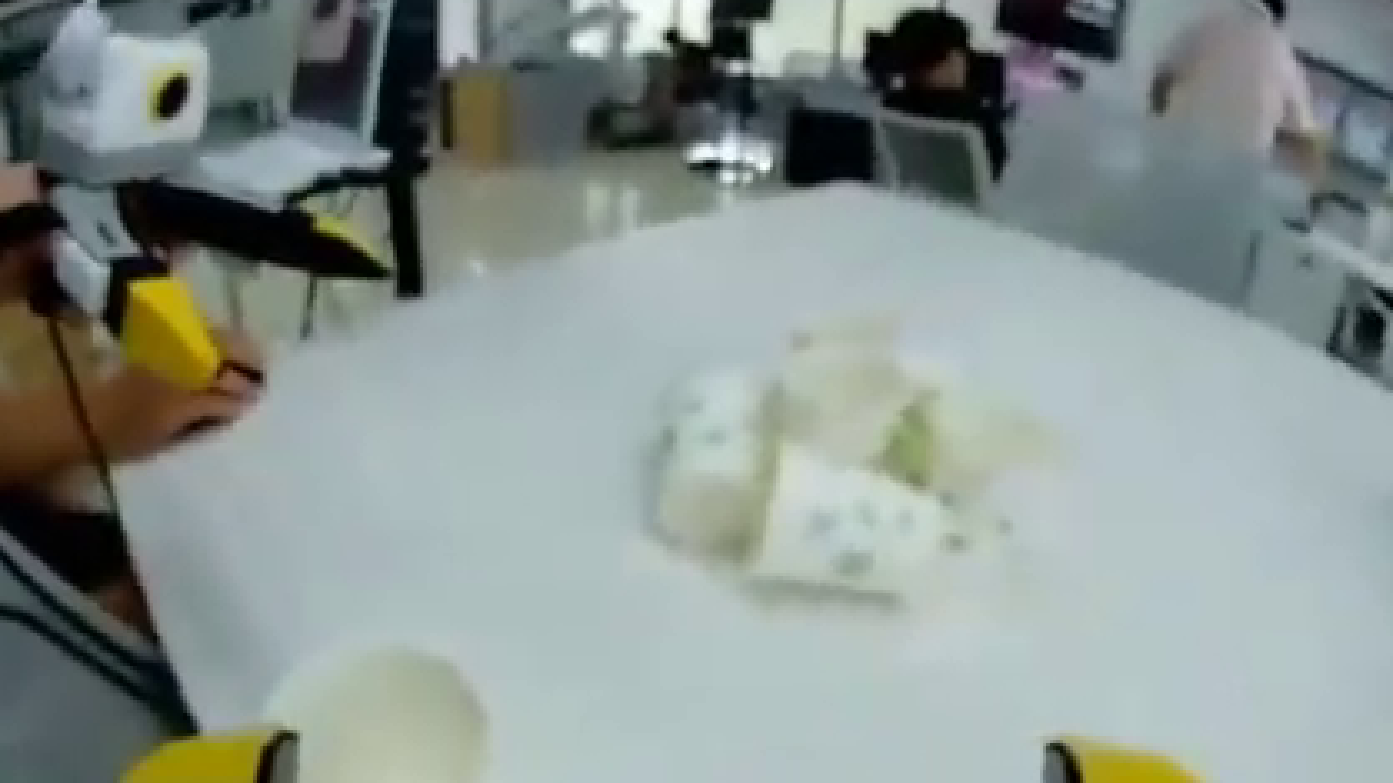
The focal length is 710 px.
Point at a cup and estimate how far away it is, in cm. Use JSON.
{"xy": [851, 531], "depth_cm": 31.1}
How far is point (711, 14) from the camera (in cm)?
412.0
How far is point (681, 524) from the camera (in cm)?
36.6
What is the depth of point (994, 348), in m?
0.62
